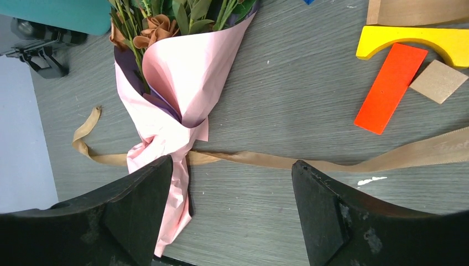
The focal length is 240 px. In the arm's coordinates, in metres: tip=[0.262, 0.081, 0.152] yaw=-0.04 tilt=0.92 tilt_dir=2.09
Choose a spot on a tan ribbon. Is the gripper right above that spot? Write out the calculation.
Tan ribbon: pixel (440, 149)
Spot straight below the gripper: (305, 135)
Error right in the picture ≈ 0.114 m
Error up in the picture ≈ 0.000 m
Picture right, in the arm's axes = (cos(yaw), sin(yaw)) = (cos(-0.04), sin(-0.04)) = (0.999, -0.040)
Picture up, in the arm's axes = (-sin(yaw), cos(yaw)) = (0.040, 0.999)
Move = error right * picture right + error up * picture up = 0.114 * (0.999, -0.040) + 0.000 * (0.040, 0.999) = (0.114, -0.005) m
Target = tip + move = (0.262, 0.081) + (0.114, -0.005) = (0.376, 0.076) m
Distance to move = sqrt(0.114^2 + (-0.005)^2) = 0.114 m
Lined up (within 0.02 m)? 0.114 >= 0.02, so no
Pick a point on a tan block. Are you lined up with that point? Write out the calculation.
Tan block: pixel (440, 80)
Spot straight below the gripper: (305, 135)
Error right in the picture ≈ 0.108 m
Error up in the picture ≈ 0.053 m
Picture right, in the arm's axes = (cos(yaw), sin(yaw)) = (cos(-0.04), sin(-0.04)) = (0.999, -0.040)
Picture up, in the arm's axes = (-sin(yaw), cos(yaw)) = (0.040, 0.999)
Move = error right * picture right + error up * picture up = 0.108 * (0.999, -0.040) + 0.053 * (0.040, 0.999) = (0.110, 0.049) m
Target = tip + move = (0.262, 0.081) + (0.110, 0.049) = (0.372, 0.130) m
Distance to move = sqrt(0.110^2 + 0.049^2) = 0.120 m
Lined up (within 0.02 m)? 0.120 >= 0.02, so no
